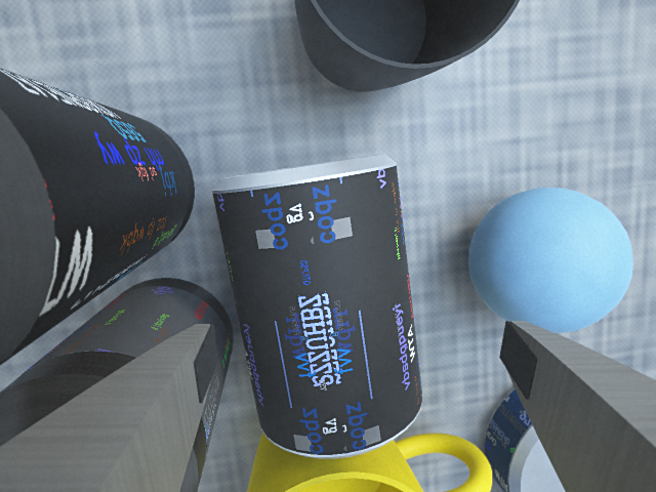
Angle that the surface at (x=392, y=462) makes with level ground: 86 degrees
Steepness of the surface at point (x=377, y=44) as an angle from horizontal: 0 degrees
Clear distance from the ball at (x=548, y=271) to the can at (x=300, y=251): 34 mm
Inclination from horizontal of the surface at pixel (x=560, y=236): 37 degrees
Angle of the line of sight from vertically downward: 13 degrees
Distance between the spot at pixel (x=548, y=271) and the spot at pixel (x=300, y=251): 99 mm
